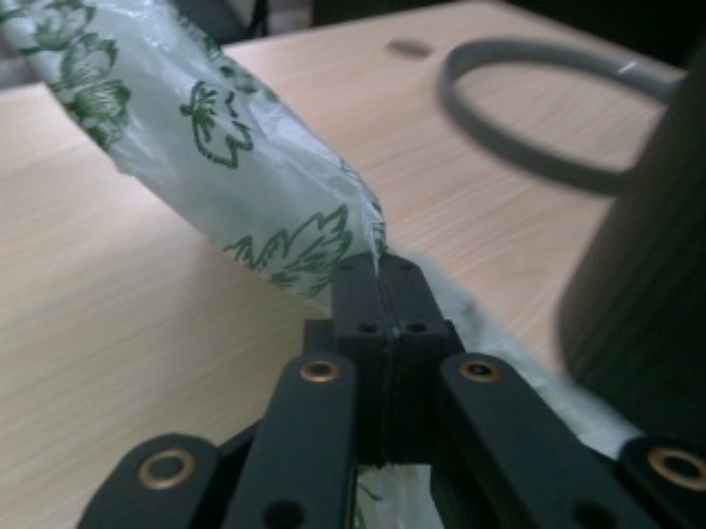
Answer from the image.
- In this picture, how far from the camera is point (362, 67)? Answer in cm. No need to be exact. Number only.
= 47
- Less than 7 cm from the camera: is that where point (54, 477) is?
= no
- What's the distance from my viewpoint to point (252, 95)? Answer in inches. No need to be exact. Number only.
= 5
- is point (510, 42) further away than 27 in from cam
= no
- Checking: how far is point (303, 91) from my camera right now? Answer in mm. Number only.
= 414
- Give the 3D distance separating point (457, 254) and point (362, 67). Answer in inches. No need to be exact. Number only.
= 10
